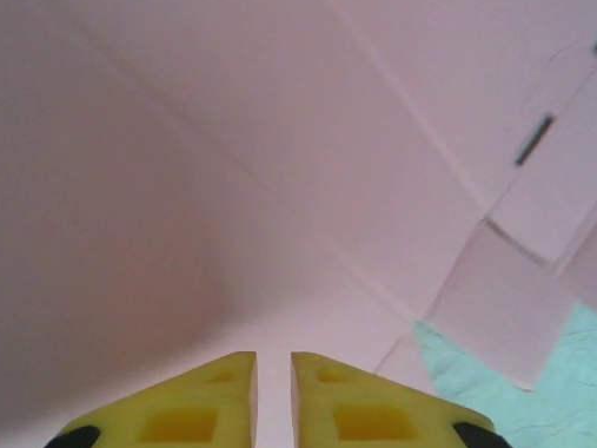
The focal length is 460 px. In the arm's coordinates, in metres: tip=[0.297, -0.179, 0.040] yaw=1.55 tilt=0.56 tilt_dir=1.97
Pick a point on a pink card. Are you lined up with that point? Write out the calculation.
Pink card: pixel (253, 130)
Spot straight below the gripper: (232, 334)
Error right in the picture ≈ 0.006 m
Error up in the picture ≈ 0.047 m
Picture right, in the arm's axes = (cos(yaw), sin(yaw)) = (cos(1.55), sin(1.55)) = (0.021, 1.000)
Picture up, in the arm's axes = (-sin(yaw), cos(yaw)) = (-1.000, 0.021)
Move = error right * picture right + error up * picture up = 0.006 * (0.021, 1.000) + 0.047 * (-1.000, 0.021) = (-0.047, 0.007) m
Target = tip + move = (0.297, -0.179) + (-0.047, 0.007) = (0.250, -0.172) m
Distance to move = sqrt((-0.047)^2 + 0.007^2) = 0.048 m
Lined up (within 0.02 m)? 0.048 >= 0.02, so no
